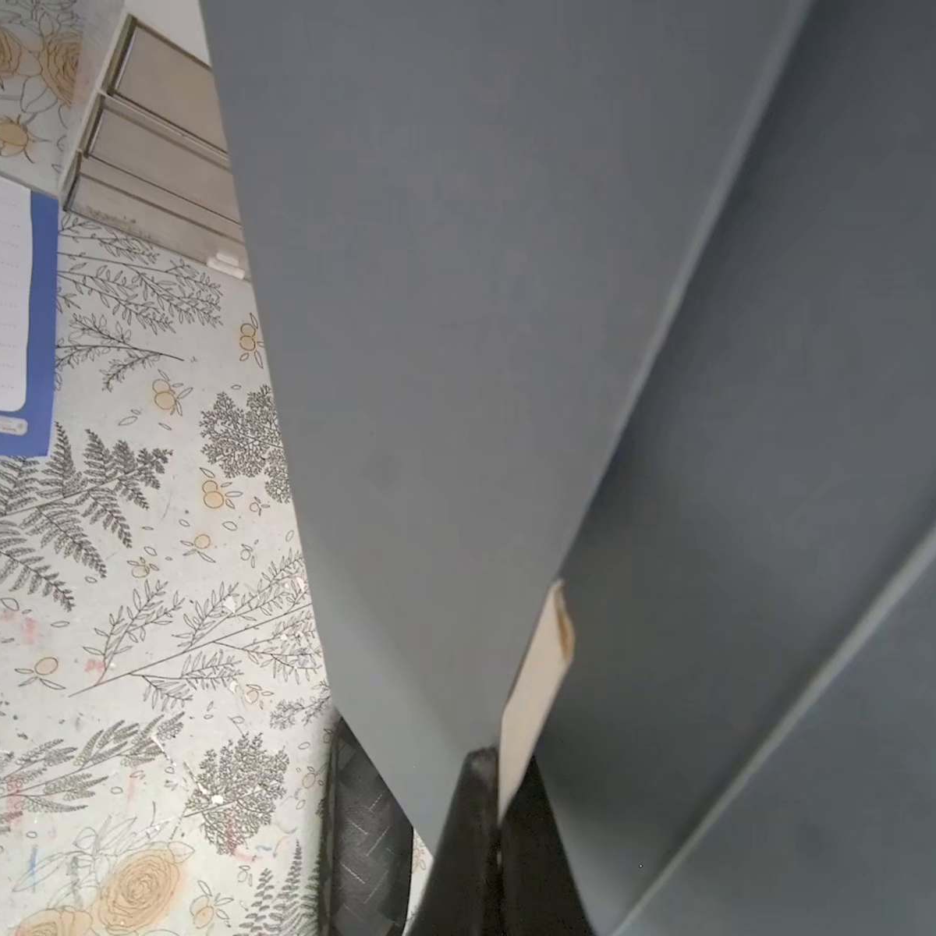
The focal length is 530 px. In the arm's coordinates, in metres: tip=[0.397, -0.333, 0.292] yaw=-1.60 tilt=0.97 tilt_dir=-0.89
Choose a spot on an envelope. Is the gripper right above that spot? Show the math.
Envelope: at (536, 687)
Where the gripper would land: (103, 610)
Offset right in the image ≈ -0.015 m (as if seen from straight overhead; perspective puts the point's pixel right of the landing spot)
Offset up in the image ≈ 0.020 m (as if seen from straight overhead; perspective puts the point's pixel below the landing spot)
Image right, in the arm's axes = (cos(yaw), sin(yaw)) = (cos(-1.60), sin(-1.60)) = (-0.029, -1.000)
Image up, in the arm's axes = (-sin(yaw), cos(yaw)) = (1.000, -0.029)
Move = offset right × image right + offset up × image up = -0.015 × (-0.029, -1.000) + 0.020 × (1.000, -0.029) = (0.020, 0.014) m
Goal = tip + move = (0.397, -0.333) + (0.020, 0.014) = (0.417, -0.319) m
Distance to move = √(0.020² + 0.014²) = 0.024 m
Lined up (within 0.02 m)? 0.024 ≥ 0.02, so no
